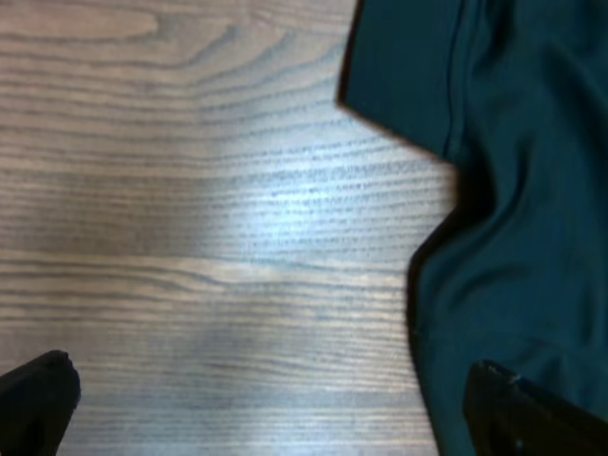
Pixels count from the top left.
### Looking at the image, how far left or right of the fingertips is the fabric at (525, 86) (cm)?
15 centimetres right or so.

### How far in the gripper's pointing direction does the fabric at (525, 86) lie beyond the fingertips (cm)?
Around 18 centimetres forward.

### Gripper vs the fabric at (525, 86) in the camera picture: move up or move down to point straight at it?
The answer is up.

